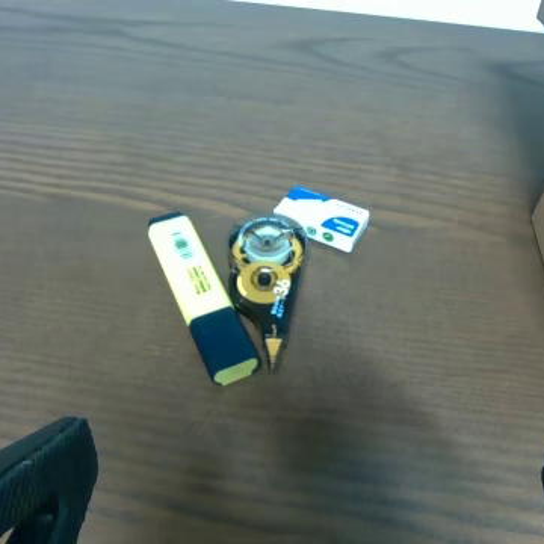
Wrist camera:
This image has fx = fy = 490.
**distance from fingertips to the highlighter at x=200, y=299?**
I estimate 0.169 m.

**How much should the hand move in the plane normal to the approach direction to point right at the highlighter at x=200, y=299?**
Move 0.059 m left and 0.051 m down.

